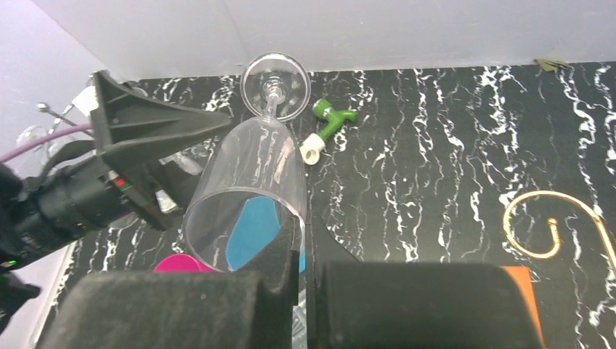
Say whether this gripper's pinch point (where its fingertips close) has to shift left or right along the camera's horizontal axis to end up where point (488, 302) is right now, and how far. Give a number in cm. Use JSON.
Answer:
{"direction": "right", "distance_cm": 2.0}

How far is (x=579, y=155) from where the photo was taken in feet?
1.755

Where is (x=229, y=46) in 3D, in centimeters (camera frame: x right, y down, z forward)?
(-17.6, -29.2, 69.6)

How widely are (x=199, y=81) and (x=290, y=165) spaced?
0.728 metres

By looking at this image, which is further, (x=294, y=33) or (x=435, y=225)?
(x=294, y=33)

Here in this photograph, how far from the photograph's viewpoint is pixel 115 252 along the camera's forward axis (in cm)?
65.9

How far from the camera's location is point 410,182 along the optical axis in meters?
0.581

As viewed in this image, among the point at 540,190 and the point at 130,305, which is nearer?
the point at 130,305

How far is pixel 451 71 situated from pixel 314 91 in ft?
0.952

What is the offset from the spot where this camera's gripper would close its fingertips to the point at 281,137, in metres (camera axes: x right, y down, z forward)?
(-0.013, -0.042, 0.026)

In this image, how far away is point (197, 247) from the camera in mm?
151

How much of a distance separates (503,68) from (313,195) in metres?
0.458

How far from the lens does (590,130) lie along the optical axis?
546mm

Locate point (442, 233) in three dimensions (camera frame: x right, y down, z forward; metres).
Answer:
(0.228, 0.095, 0.535)

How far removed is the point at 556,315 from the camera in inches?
18.05

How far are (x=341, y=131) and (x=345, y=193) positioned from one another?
13.7 cm

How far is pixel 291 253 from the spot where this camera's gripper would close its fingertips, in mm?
57

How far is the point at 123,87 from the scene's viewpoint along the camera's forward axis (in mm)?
244

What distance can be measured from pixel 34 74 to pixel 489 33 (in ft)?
2.994

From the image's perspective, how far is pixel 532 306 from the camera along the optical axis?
0.452 metres

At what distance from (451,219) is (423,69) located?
327 mm

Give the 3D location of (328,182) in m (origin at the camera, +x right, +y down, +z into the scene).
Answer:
(0.039, 0.009, 0.616)

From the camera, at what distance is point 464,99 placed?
619mm

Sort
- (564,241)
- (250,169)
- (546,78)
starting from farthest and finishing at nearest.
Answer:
1. (546,78)
2. (564,241)
3. (250,169)

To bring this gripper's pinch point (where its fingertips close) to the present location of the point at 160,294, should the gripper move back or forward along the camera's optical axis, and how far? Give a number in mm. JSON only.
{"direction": "back", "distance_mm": 117}

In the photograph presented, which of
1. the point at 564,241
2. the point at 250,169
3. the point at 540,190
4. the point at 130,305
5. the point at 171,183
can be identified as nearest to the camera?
the point at 130,305

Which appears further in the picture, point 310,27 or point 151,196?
point 310,27
